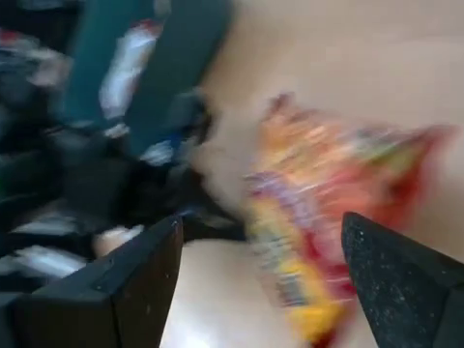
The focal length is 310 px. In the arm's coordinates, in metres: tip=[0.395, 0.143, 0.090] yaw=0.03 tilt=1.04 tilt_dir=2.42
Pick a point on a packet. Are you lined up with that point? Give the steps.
Packet: pixel (311, 202)
Spot straight below the gripper: (394, 240)
Gap right in the picture ≈ -0.026 m
Gap up in the picture ≈ 0.021 m
Picture right, in the arm's axes = (cos(yaw), sin(yaw)) = (cos(0.03), sin(0.03)) = (1.000, 0.030)
Picture up, in the arm's axes = (-sin(yaw), cos(yaw)) = (-0.030, 1.000)
Move = gap right × picture right + gap up × picture up = -0.026 × (1.000, 0.030) + 0.021 × (-0.030, 1.000) = (-0.027, 0.020) m
Goal = tip + move = (0.395, 0.143) + (-0.027, 0.020) = (0.368, 0.163) m
Distance to move = √((-0.027)² + 0.020²) = 0.034 m
Lined up (within 0.02 m)? 0.034 ≥ 0.02, so no
